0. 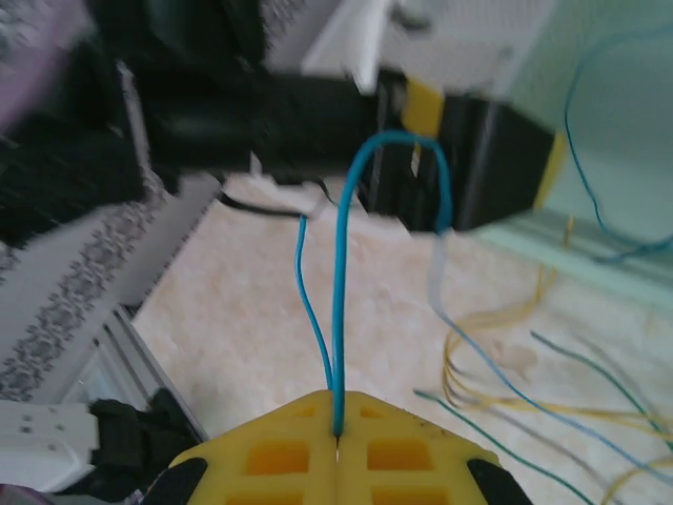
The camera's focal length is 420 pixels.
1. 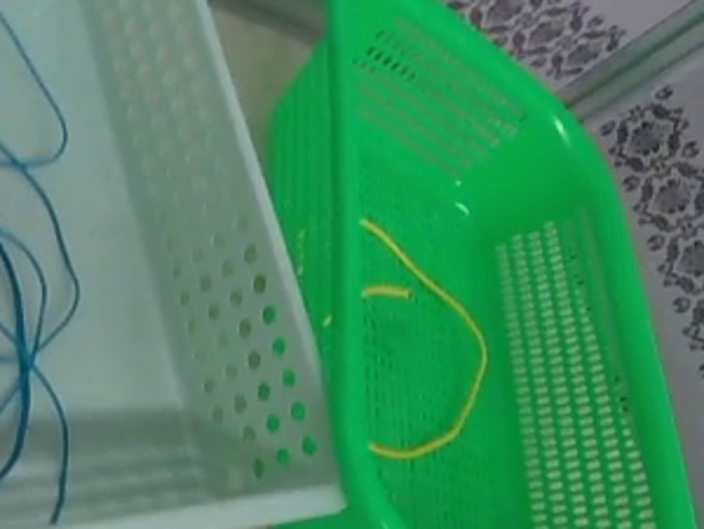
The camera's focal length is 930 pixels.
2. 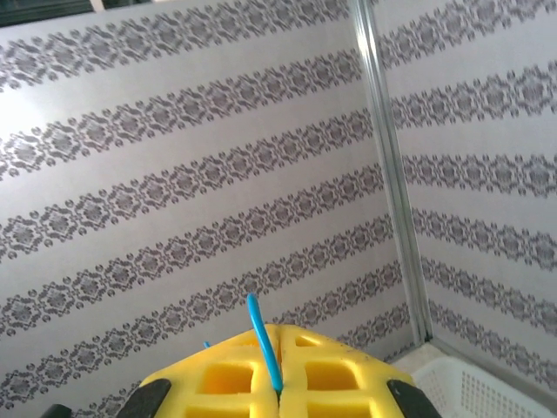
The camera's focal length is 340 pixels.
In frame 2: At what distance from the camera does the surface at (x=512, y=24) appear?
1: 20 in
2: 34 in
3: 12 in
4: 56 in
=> 1
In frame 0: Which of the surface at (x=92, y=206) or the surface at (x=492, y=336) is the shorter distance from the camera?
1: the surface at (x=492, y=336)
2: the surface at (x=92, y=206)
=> 2
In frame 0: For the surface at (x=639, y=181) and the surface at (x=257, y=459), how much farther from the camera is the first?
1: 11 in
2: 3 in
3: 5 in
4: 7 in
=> 1
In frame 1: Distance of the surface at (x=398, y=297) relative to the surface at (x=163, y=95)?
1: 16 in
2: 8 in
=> 2
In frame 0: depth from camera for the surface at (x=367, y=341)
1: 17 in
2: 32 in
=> 1
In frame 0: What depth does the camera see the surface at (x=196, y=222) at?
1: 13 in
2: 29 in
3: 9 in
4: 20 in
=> 2
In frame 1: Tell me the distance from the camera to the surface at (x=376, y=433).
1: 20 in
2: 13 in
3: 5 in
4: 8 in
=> 1
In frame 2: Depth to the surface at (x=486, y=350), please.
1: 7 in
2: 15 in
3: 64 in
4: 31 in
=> 4
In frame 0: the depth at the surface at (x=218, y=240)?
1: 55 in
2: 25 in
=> 2
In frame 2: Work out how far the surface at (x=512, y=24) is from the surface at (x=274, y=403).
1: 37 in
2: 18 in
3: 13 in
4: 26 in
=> 4
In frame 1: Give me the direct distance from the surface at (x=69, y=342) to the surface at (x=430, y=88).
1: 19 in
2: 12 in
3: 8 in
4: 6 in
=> 2
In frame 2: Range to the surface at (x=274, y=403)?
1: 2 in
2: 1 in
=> 1
